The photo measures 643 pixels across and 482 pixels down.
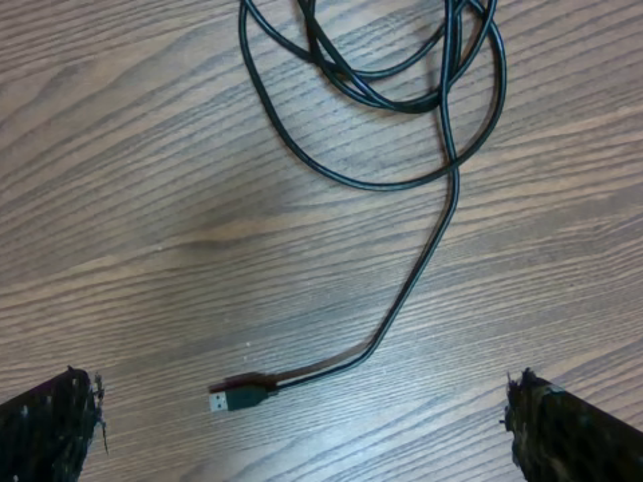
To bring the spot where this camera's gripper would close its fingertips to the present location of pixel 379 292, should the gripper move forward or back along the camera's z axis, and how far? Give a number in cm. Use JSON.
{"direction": "forward", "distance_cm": 20.5}

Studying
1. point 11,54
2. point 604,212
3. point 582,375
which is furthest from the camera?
point 582,375

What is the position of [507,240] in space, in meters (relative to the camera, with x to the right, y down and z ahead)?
(0.126, 0.000, 0.299)

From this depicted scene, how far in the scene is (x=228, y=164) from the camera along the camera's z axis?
277 mm

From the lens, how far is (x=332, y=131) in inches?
10.95

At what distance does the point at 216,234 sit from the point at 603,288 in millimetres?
273

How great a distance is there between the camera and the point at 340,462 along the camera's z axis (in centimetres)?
32.3

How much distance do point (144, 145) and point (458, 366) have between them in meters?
0.263

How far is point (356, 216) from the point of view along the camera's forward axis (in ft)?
0.949

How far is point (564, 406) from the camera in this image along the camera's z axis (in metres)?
0.081

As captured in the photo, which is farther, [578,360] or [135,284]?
[578,360]

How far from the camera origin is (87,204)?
10.84 inches

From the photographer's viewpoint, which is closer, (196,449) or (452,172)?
(452,172)

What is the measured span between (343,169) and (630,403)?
28.0cm

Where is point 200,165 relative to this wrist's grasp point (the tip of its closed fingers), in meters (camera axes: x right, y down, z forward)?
(-0.074, -0.082, 0.181)

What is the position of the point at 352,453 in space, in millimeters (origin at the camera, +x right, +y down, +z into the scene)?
(23, 158, 322)

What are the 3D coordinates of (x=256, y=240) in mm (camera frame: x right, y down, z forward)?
(-43, 0, 287)

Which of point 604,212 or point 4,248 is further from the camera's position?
point 604,212

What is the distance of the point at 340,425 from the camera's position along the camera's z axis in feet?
1.039

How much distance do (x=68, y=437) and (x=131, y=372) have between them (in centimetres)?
23.4

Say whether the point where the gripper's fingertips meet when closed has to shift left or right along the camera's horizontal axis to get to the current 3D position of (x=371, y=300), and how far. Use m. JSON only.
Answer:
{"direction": "right", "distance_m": 0.038}

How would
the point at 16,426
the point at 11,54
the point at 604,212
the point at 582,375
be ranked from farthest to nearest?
1. the point at 582,375
2. the point at 604,212
3. the point at 11,54
4. the point at 16,426

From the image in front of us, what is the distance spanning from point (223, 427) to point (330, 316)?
0.113 metres

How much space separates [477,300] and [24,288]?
0.307 metres

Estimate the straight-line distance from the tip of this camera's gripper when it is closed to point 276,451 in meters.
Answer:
0.255

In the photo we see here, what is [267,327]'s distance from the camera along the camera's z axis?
11.77 inches

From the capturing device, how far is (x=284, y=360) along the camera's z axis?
0.305 metres
